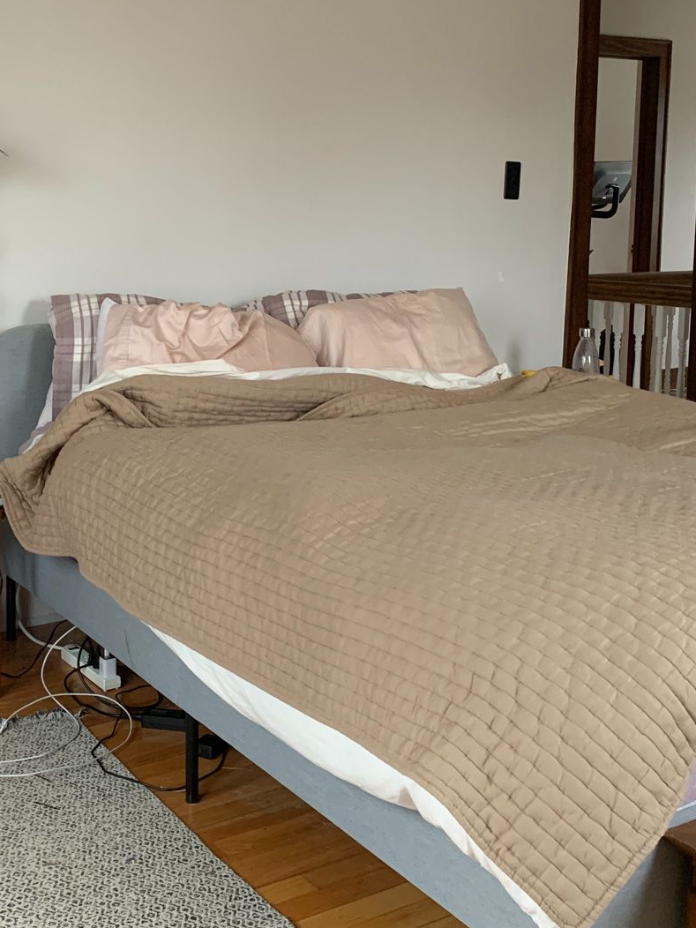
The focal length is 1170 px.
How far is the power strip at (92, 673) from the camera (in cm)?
287.6
